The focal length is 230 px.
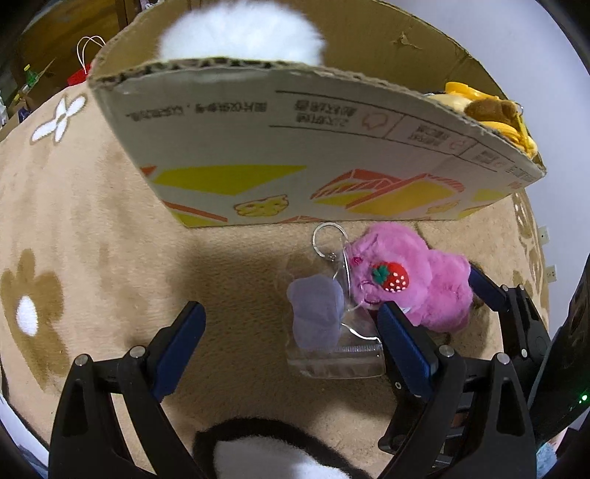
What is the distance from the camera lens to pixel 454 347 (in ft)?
0.482

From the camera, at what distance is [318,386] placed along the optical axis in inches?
4.83

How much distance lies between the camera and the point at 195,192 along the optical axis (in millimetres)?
87

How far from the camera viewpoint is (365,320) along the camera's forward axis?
0.115m

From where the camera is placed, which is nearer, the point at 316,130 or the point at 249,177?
the point at 316,130

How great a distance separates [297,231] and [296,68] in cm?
11.3

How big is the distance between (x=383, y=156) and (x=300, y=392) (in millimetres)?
136

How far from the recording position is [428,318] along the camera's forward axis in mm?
116

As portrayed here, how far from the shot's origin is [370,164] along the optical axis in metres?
0.078

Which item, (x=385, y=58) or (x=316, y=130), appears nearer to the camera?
(x=316, y=130)

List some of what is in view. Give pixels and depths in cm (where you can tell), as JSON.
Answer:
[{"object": "clear pouch", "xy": [331, 357]}, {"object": "pale purple soft toy", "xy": [315, 316], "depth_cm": 11.2}, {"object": "bear", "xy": [405, 280], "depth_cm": 10.0}, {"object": "white plush", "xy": [239, 32]}, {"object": "box", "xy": [258, 147], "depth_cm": 6.4}]

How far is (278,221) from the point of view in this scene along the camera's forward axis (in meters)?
0.137

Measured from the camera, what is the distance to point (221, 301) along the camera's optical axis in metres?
0.125

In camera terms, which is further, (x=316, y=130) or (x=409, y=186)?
(x=409, y=186)

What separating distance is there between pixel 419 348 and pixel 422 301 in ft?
0.160

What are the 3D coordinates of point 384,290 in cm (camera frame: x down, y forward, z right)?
(2.5, 10.6, 4.6)

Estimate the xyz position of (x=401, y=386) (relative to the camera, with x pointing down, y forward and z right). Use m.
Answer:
(0.073, 0.087, 0.055)
